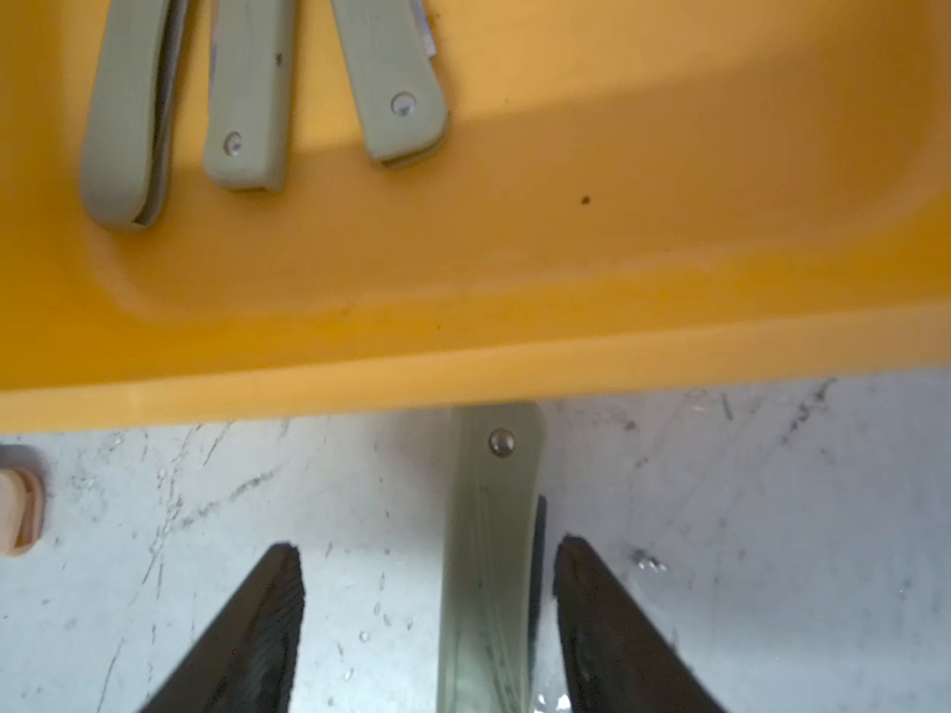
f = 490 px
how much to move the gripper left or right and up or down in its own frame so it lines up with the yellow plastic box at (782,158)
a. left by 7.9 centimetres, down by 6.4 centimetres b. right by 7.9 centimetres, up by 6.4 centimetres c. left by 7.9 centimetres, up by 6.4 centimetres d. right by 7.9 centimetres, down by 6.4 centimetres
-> b.
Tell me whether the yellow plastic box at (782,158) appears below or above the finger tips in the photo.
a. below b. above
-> b.
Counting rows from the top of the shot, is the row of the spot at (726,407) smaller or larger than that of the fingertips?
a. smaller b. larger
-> a.
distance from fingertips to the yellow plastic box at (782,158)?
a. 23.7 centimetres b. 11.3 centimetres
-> b.
